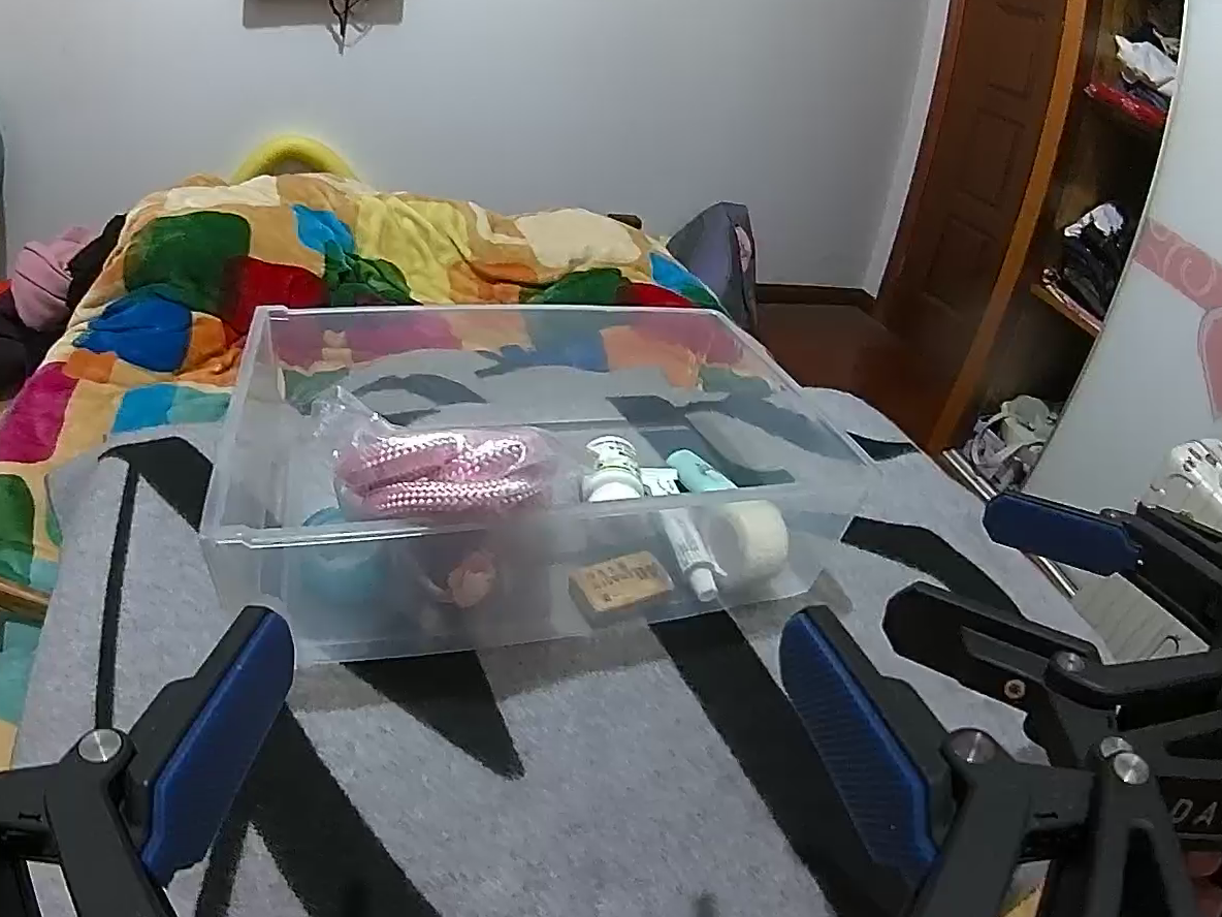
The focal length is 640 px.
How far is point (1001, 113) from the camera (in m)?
1.512
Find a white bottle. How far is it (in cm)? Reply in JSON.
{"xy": [611, 469], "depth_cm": 29.0}
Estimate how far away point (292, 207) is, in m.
0.762
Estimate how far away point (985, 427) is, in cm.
134.3
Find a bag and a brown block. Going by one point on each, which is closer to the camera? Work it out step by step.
Bag: pixel (433, 469), depth ≈ 18.8 cm
Brown block: pixel (621, 582), depth ≈ 22.9 cm
Depths: 18.8 < 22.9
Closer: bag
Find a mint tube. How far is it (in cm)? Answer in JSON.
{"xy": [699, 469], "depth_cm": 32.4}
